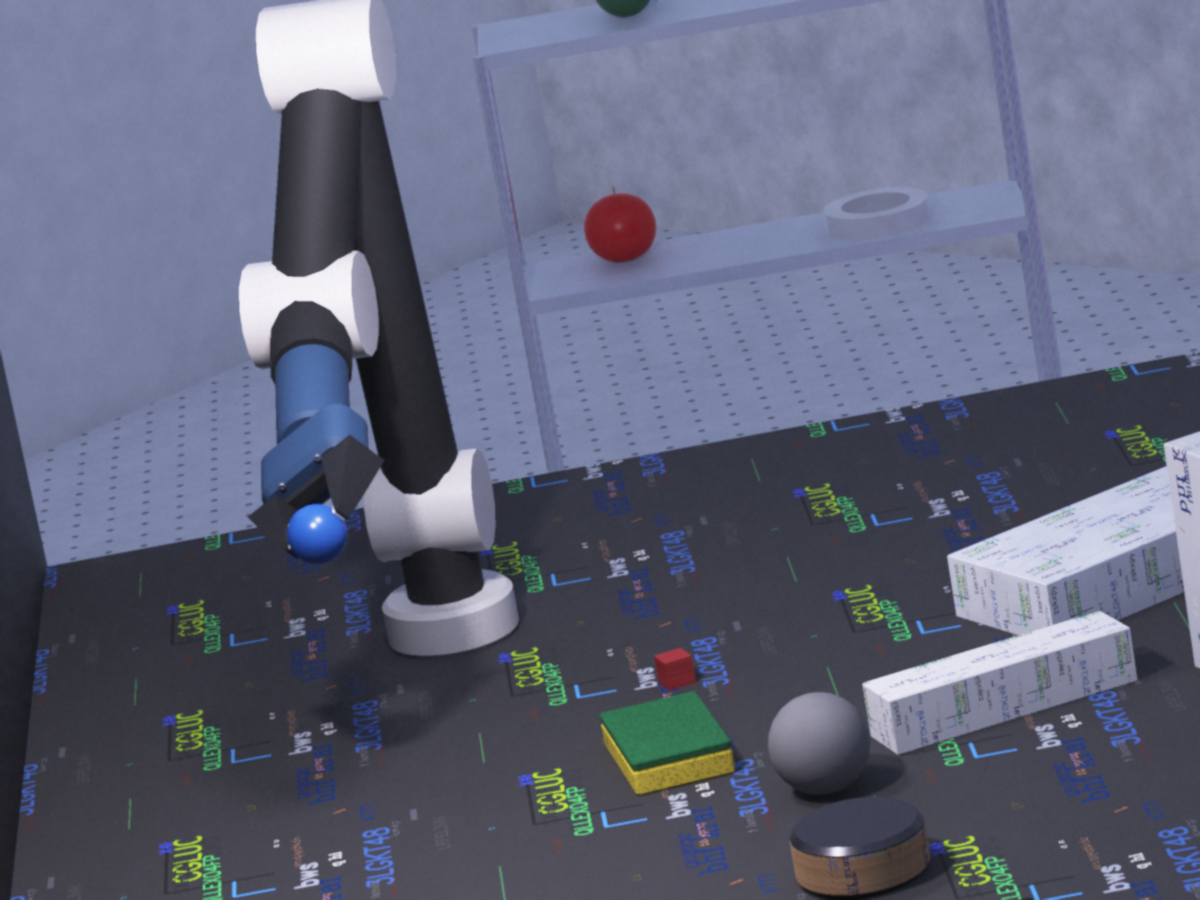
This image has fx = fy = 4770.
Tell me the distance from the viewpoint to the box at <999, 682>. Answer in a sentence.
The box at <999, 682> is at a depth of 3.17 metres.
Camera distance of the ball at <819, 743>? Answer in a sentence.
Relative to the camera, the ball at <819, 743> sits at a depth of 3.07 metres.
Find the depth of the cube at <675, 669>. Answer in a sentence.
The scene depth at the cube at <675, 669> is 3.34 metres.
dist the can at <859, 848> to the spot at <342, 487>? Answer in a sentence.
A string stretched from the can at <859, 848> to the spot at <342, 487> would measure 0.46 metres.
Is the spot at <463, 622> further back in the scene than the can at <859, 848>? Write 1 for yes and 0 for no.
1
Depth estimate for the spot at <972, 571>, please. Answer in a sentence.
Along the camera's viewing axis, the spot at <972, 571> is 3.35 metres out.
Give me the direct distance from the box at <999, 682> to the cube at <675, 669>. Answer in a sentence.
From the box at <999, 682> to the cube at <675, 669> it is 0.27 metres.
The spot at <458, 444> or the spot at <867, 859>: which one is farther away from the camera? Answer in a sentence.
When the spot at <458, 444> and the spot at <867, 859> are compared by camera distance, the farther is the spot at <458, 444>.
